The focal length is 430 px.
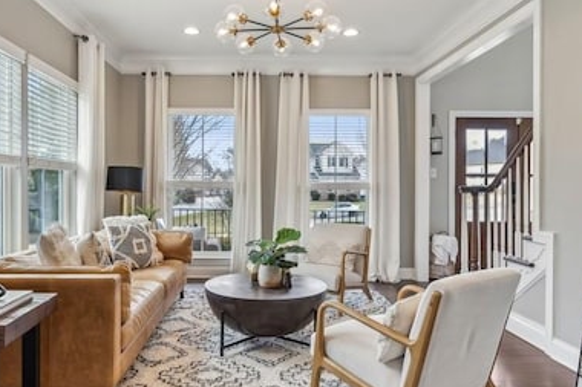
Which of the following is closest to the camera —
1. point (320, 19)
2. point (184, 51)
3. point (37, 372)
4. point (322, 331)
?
point (37, 372)

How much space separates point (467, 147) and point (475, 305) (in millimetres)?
5084

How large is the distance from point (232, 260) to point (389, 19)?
332 centimetres

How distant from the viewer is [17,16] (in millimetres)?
3269

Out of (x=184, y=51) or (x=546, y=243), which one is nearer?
(x=546, y=243)

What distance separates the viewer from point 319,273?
14.6ft

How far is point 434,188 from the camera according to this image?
6484 millimetres

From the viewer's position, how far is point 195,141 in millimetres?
5748

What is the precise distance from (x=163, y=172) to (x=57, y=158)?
1.65 m

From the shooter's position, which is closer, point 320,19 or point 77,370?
point 77,370

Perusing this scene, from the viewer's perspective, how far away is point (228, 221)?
18.9 ft

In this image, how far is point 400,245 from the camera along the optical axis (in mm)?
5910

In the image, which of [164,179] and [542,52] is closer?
[542,52]

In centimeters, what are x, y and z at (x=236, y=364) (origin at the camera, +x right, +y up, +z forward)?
(-38, -117, 290)

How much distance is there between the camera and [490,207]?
6.05 metres

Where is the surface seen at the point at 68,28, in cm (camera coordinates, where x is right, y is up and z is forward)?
(-217, 160, 410)

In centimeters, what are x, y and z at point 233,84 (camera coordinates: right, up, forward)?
(-78, 143, 573)

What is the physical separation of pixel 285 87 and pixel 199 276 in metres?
2.71

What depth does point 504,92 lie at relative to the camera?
655cm

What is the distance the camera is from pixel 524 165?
5.10 m

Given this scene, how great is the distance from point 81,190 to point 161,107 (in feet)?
5.54

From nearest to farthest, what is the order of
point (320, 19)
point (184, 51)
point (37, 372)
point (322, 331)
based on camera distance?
point (37, 372), point (322, 331), point (320, 19), point (184, 51)

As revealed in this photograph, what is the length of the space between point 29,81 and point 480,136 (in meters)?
5.80
